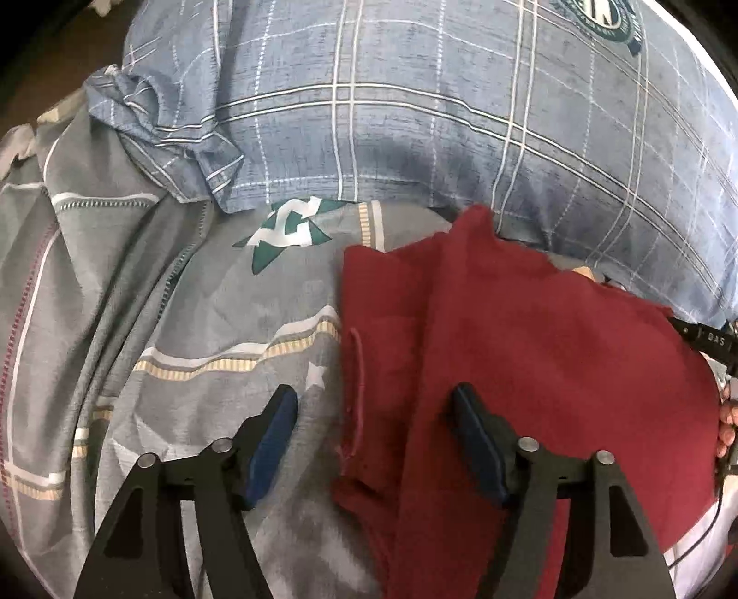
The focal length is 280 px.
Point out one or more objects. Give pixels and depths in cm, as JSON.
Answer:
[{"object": "dark red small shirt", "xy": [530, 351], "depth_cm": 13.2}, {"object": "grey patterned bedsheet", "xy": [194, 323], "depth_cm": 16.2}, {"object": "large blue plaid pillow", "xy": [437, 115], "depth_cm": 19.1}]

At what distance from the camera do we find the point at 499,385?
12.1 centimetres

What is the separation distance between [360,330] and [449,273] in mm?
59

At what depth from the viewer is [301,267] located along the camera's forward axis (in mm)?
192

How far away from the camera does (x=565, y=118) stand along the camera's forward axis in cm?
17.2

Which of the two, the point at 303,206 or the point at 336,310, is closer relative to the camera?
the point at 336,310

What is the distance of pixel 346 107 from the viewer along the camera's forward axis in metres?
0.19

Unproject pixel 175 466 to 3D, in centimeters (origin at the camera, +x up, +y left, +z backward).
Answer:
(-4.7, 5.9, -6.3)

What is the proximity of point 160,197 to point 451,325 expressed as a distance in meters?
0.24

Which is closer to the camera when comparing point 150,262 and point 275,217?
point 150,262

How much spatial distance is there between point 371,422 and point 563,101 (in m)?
0.30

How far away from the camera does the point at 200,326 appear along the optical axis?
0.529ft

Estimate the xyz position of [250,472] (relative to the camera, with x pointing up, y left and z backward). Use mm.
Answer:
(-44, 33, -65)

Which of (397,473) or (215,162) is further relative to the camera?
(215,162)

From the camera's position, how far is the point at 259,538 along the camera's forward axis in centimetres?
8.7

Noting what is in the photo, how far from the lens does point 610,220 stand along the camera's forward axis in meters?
0.22

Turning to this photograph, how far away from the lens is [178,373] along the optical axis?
136 mm
